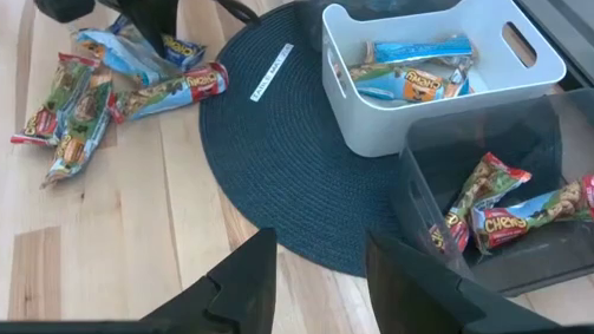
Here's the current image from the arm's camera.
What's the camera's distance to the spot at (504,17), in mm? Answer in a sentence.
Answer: The estimated depth of the spot at (504,17) from the camera is 399 millimetres.
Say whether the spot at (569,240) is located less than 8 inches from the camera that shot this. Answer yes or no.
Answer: No
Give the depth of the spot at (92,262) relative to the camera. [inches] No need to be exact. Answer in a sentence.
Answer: The depth of the spot at (92,262) is 12 inches.
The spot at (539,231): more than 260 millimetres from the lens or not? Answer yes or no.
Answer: Yes
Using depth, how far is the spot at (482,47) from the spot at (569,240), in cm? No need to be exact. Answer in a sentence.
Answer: The actual distance between the spot at (482,47) and the spot at (569,240) is close to 22 centimetres.
